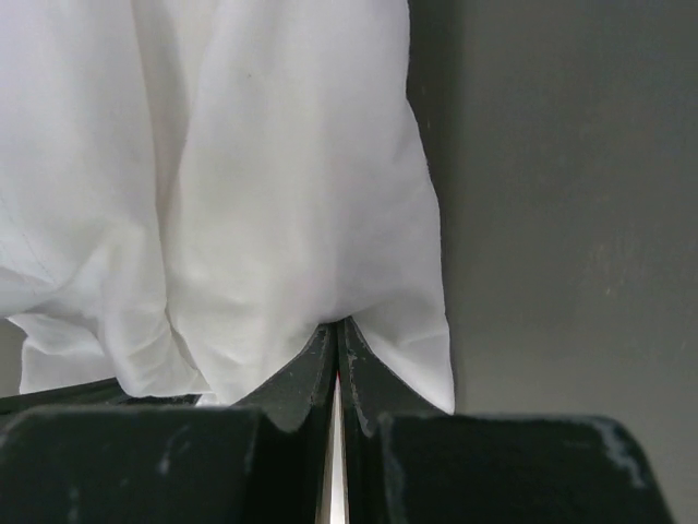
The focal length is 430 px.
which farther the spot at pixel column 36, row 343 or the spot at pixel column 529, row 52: The spot at pixel column 36, row 343.
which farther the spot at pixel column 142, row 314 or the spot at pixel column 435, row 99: The spot at pixel column 142, row 314.
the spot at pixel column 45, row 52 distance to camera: 12.1 cm.
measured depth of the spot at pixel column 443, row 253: 12.5 cm.
